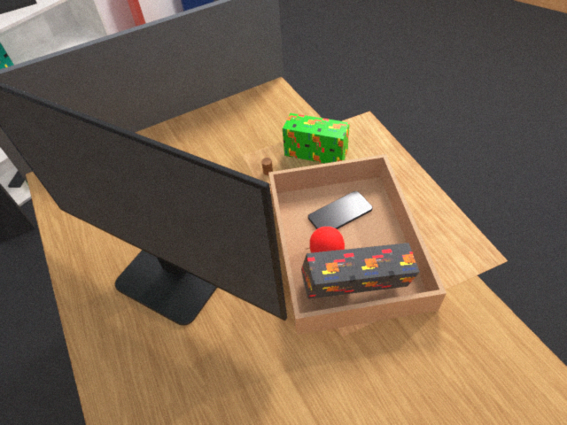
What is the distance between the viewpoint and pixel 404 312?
2.972 ft

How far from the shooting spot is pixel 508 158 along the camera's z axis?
7.242ft

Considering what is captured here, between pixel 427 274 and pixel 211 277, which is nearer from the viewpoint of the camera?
pixel 211 277

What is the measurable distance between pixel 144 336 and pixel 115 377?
0.313ft

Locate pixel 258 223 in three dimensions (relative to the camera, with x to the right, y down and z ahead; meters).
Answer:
(-0.035, 0.015, 0.617)

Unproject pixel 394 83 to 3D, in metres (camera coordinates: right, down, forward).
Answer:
(0.667, -0.773, 2.648)

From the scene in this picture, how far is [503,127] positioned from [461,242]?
1.615 m

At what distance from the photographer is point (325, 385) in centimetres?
84.3

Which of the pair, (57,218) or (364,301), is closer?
(364,301)

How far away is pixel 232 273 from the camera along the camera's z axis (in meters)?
0.797

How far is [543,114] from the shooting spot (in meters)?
2.390

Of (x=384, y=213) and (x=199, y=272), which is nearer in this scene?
(x=199, y=272)

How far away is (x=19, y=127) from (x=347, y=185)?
0.741 m

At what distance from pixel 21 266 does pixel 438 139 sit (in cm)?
211.6

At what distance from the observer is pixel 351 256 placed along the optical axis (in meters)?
0.865

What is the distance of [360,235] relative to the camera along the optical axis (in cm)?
105.0

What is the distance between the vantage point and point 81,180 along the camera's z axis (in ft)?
2.764
